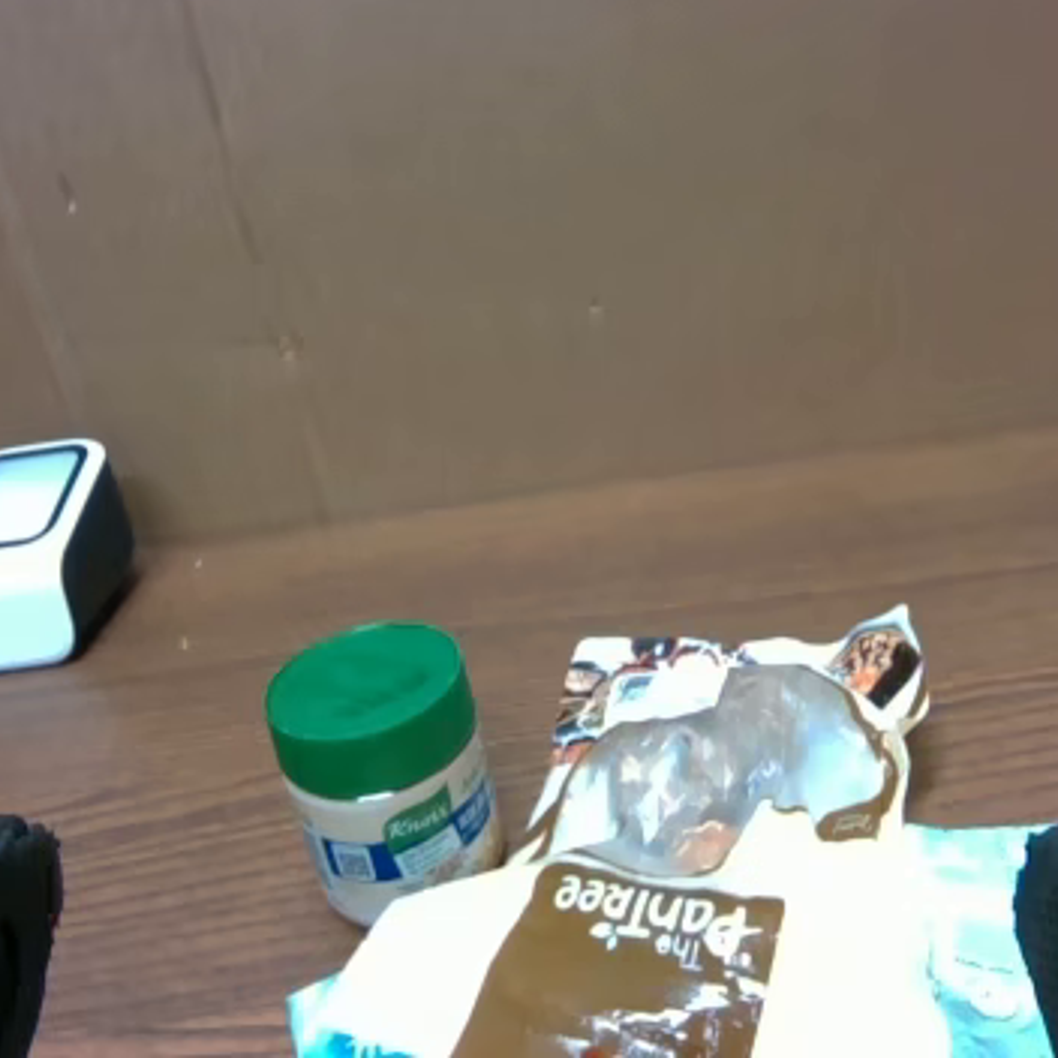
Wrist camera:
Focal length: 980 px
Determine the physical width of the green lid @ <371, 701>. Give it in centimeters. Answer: 6.1cm
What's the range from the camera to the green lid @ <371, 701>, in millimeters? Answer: 303mm
